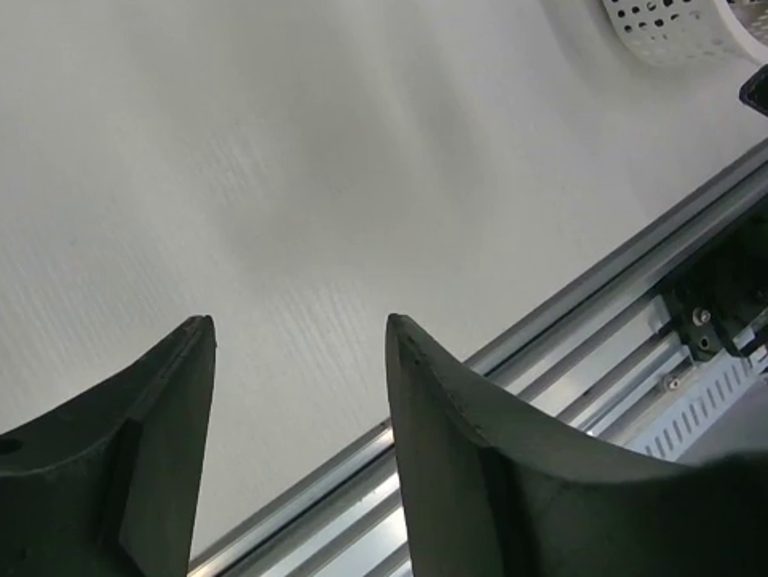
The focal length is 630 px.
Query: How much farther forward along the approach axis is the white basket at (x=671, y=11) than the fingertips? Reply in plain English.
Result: 27.6 centimeters or so.
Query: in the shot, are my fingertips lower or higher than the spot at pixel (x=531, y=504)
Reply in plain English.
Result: In the shot, the fingertips appear higher than the spot at pixel (x=531, y=504).
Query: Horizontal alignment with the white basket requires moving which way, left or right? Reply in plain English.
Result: right
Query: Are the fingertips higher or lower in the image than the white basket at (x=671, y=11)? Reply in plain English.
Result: In the image, the fingertips appear lower than the white basket at (x=671, y=11).
